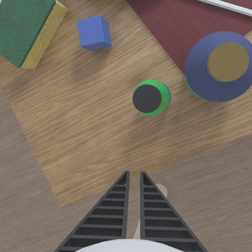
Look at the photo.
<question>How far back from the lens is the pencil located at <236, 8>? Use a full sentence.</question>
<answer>Along the camera's viewing axis, the pencil located at <236, 8> is 27.9 centimetres out.</answer>
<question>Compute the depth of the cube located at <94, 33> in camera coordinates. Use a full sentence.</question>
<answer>From the lens, the cube located at <94, 33> is about 30.4 centimetres away.</answer>
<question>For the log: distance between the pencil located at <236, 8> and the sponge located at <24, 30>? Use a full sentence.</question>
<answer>The pencil located at <236, 8> and the sponge located at <24, 30> sit about 28.6 centimetres from each other.</answer>
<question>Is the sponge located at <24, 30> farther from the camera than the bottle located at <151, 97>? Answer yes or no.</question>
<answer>Yes</answer>
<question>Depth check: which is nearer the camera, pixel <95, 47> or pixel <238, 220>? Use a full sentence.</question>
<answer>In the comparison between pixel <95, 47> and pixel <238, 220>, the closer to the camera is pixel <95, 47>.</answer>
